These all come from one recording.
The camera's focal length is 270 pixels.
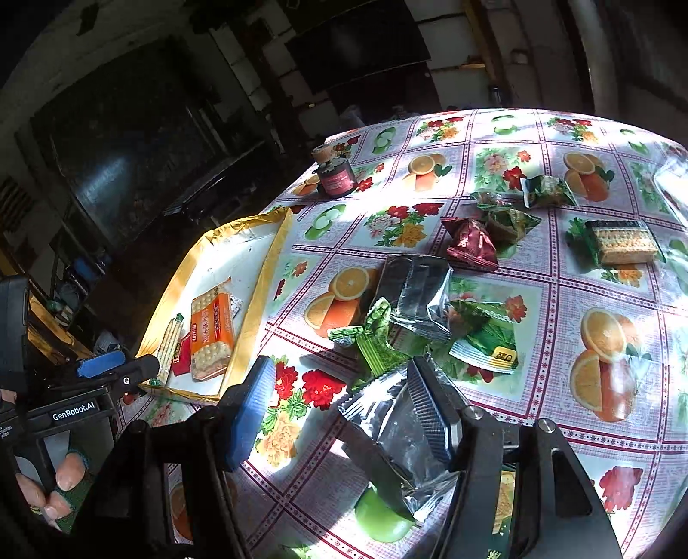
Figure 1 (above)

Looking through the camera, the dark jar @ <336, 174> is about 39.5 cm away.
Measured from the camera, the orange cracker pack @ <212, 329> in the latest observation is 26.3 cm away.
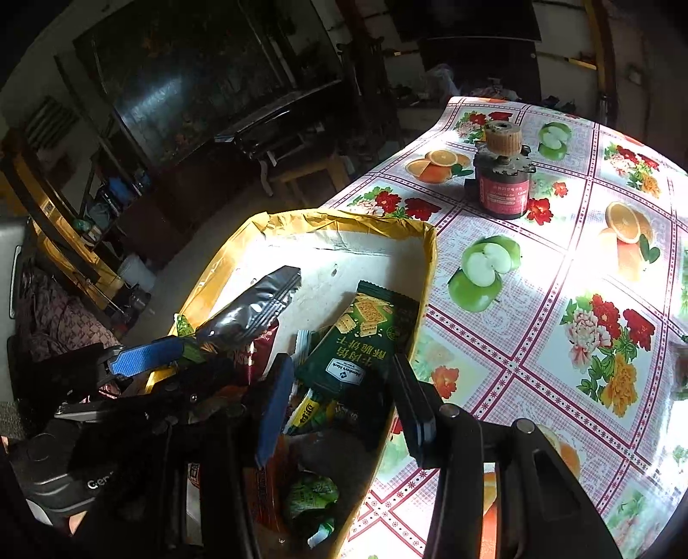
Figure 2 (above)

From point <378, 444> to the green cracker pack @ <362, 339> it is 6.2 cm.
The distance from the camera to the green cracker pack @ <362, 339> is 15.6 cm.
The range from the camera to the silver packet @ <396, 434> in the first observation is 13.4 cm.
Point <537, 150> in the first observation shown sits 25.0 cm from the camera.
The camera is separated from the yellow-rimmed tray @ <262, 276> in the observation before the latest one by 28.3 cm.
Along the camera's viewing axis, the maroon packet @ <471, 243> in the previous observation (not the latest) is 19.9 cm out.
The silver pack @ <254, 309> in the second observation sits 16.0 cm from the camera.
